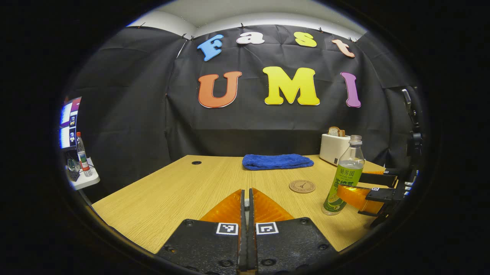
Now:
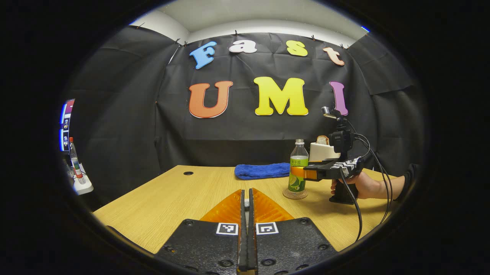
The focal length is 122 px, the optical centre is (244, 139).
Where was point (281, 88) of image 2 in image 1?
[291, 78]
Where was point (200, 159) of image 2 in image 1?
[210, 148]
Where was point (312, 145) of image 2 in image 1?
[323, 136]
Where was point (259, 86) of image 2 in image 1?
[268, 76]
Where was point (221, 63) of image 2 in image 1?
[229, 54]
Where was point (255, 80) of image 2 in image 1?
[264, 70]
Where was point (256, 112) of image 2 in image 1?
[266, 101]
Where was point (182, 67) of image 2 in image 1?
[190, 60]
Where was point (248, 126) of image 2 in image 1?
[258, 115]
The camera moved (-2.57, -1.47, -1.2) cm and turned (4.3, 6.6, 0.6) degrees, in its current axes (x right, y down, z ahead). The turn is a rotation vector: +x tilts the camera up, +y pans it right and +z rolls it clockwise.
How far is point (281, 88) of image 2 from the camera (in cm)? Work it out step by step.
Match in image 1: (291, 78)
Lens distortion: too large to triangulate
Depth ≈ 70.9 cm
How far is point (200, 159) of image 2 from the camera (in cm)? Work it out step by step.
Match in image 1: (210, 148)
Lens distortion: small
Without the rotation = (210, 148) rotated by (-4.3, -6.6, -0.6) degrees = (194, 158)
Disparity in x = 194 − 200 = -6 px, too small to triangulate
Depth ≈ 73.0 cm
